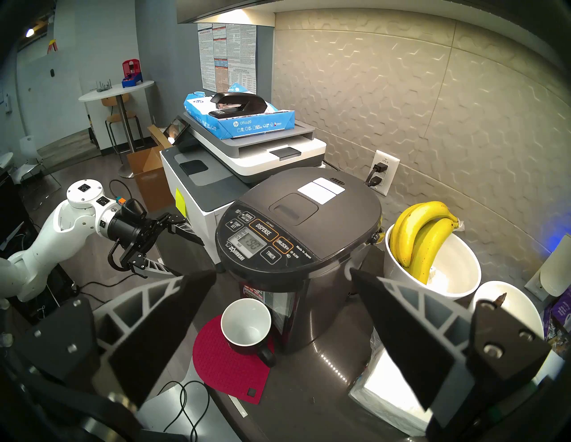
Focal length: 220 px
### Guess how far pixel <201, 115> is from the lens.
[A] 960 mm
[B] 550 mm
[B]

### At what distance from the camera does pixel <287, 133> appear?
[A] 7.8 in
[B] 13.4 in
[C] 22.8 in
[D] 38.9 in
[C]

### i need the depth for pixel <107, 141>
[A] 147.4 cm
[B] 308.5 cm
[B]

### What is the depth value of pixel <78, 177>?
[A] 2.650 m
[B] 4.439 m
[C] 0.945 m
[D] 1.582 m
[A]

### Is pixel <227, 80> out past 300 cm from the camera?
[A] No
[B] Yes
[A]

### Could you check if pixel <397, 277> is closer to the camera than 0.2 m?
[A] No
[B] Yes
[A]

